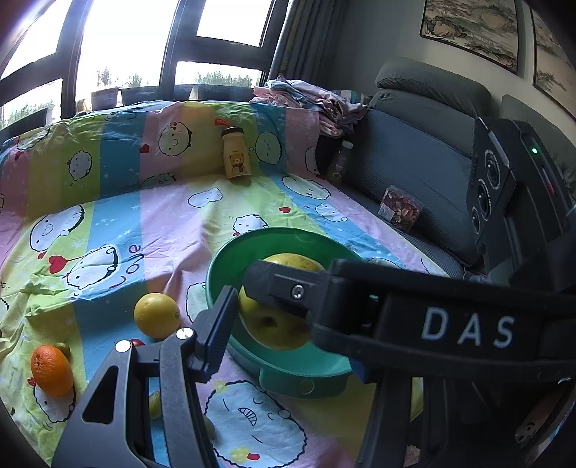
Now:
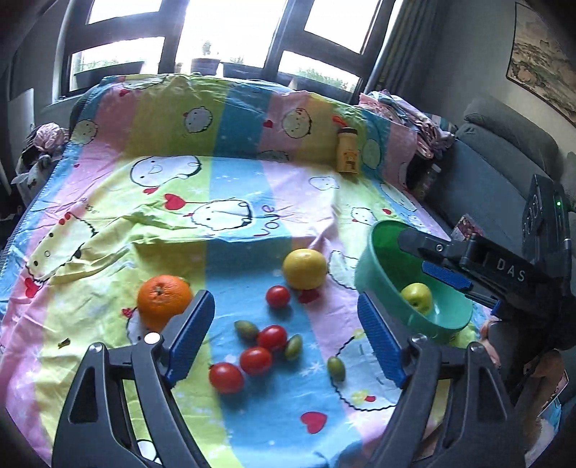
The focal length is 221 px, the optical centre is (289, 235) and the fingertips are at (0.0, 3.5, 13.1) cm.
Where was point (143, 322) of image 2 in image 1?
[43, 389]
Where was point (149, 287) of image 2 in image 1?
[33, 358]
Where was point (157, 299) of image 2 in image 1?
[38, 370]
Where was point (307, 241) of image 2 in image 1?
[163, 279]
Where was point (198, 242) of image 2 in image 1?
[66, 305]
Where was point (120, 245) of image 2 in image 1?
[21, 319]
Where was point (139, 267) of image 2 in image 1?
[33, 339]
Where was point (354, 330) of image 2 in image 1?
[215, 383]
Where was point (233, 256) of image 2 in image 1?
[98, 313]
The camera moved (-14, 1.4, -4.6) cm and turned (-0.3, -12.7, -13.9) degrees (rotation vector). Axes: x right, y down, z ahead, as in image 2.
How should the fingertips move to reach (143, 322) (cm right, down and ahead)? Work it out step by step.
Same point in image 1: (43, 389)
Lens distortion: too large to triangulate
Depth by eye: about 17.3 cm
Right of the camera: about -14.5 cm
Down from the camera: about 8.7 cm
From the fingertips = (right, down, depth) - fingertips = (-14.5, 8.7, 17.3) - (0.0, 3.5, 13.1) = (-14.5, 5.2, 4.2) cm
Between the fingers? no
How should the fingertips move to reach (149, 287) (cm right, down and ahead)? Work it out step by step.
Same point in image 1: (33, 358)
Lens distortion: too large to triangulate
Depth by eye: about 18.2 cm
Right of the camera: about -13.8 cm
Down from the camera: about 5.1 cm
From the fingertips = (right, down, depth) - fingertips = (-13.8, 5.1, 18.2) - (0.0, 3.5, 13.1) = (-13.8, 1.6, 5.1) cm
Between the fingers? no
